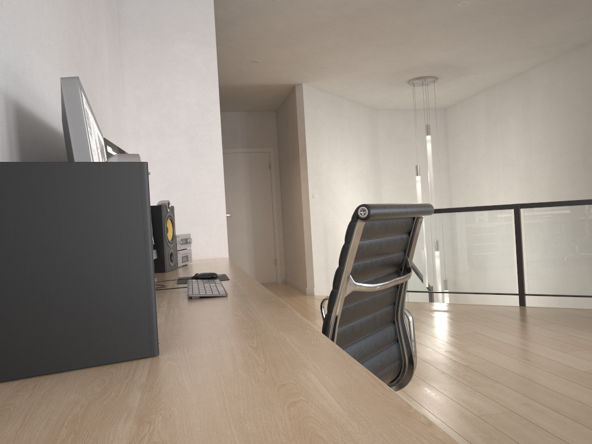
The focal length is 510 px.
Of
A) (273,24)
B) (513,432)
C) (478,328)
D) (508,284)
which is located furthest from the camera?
(508,284)

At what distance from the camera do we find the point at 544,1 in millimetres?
4355

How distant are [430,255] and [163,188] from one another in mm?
3257

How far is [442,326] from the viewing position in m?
4.30

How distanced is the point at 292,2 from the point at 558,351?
3218mm

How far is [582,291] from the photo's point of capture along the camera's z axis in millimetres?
4734

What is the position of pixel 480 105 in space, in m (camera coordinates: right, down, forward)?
(2.74, -1.73, 7.63)

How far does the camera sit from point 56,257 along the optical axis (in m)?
0.79

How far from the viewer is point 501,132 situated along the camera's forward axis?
716cm

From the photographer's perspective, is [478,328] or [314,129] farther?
[314,129]

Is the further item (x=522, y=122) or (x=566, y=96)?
(x=522, y=122)

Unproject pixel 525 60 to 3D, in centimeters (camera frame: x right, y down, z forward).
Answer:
(272, -191, 607)

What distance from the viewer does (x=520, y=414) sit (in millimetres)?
2386

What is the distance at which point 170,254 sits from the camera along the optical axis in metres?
2.59

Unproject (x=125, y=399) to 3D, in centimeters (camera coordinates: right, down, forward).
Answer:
(-22, 23, 65)

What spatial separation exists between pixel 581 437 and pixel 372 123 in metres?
6.61

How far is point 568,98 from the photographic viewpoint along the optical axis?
589 centimetres

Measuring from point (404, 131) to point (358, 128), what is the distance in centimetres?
109

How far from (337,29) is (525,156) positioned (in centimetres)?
339

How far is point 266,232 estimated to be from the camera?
26.3 ft

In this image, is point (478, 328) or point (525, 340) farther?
point (478, 328)

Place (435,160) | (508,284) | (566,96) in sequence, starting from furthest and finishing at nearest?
(435,160)
(566,96)
(508,284)

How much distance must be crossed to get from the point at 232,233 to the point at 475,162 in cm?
388
